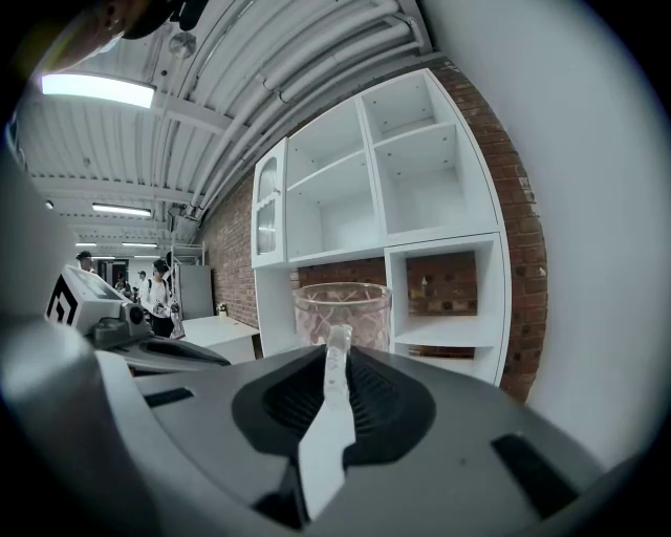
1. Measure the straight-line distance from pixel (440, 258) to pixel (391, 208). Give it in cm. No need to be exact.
31 centimeters or so.
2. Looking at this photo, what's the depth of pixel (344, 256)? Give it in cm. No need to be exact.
Roughly 57 centimeters from the viewpoint.
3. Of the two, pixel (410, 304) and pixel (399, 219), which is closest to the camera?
Pixel (399, 219) is closer to the camera.
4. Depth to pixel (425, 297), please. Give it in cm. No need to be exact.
I'd estimate 62 centimeters.
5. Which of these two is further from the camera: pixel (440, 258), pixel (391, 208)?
The more distant is pixel (440, 258).
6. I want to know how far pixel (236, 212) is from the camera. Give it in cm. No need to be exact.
Approximately 173 centimeters.
